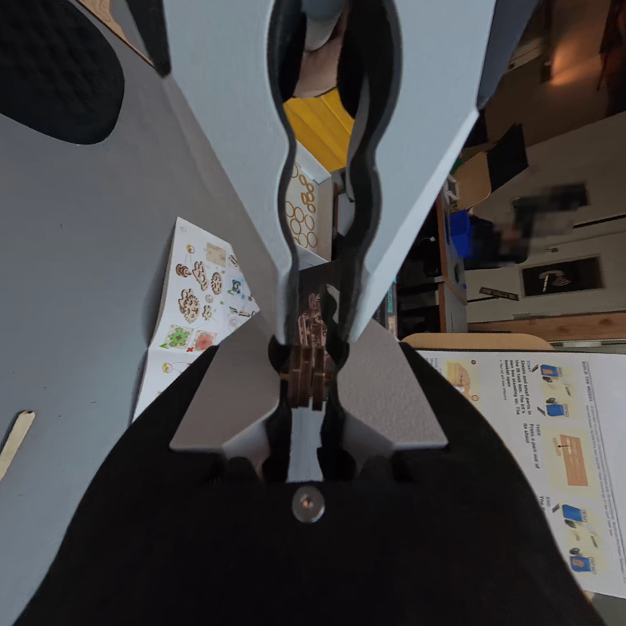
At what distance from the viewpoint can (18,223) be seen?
210 mm

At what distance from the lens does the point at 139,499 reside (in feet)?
0.18

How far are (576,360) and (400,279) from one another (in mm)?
2503

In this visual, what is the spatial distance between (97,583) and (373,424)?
57 millimetres

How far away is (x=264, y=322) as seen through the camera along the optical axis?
10.7 cm

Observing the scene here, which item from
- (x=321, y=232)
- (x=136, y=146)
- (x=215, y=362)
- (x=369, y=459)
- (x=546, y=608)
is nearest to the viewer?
(x=546, y=608)

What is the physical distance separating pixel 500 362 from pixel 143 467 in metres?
0.48

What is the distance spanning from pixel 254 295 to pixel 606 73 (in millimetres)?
7425

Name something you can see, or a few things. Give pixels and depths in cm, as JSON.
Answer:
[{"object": "wooden stick", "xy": [9, 450], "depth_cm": 19.1}]

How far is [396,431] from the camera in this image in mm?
67

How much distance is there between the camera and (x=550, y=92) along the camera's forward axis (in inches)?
193.19

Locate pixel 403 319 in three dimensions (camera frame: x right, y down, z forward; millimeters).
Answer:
(688, 52, 2054)

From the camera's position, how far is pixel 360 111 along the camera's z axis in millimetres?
80

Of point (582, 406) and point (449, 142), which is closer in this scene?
point (449, 142)

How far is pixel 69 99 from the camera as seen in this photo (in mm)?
231

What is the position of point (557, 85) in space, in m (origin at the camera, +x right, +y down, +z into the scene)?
(4.341, -4.027, 4.859)

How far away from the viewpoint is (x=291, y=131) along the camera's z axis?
5.8 centimetres

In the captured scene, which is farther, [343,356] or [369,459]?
[343,356]
